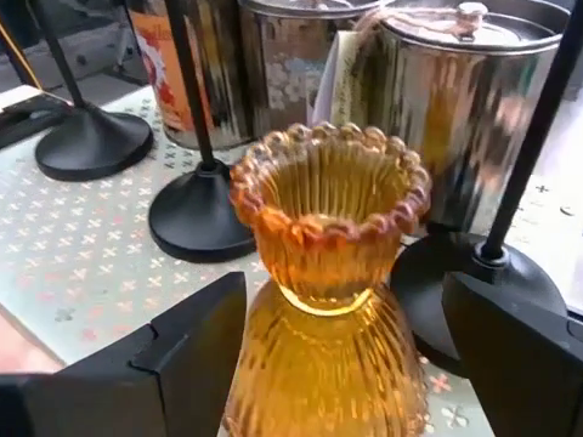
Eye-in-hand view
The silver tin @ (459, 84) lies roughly 8 centimetres from the fingertips.
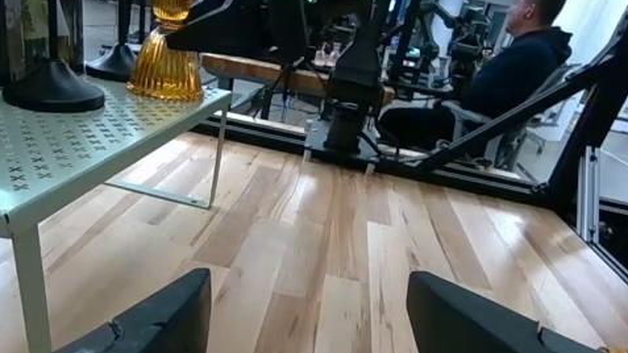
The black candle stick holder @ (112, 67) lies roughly 40 centimetres from the fingertips.
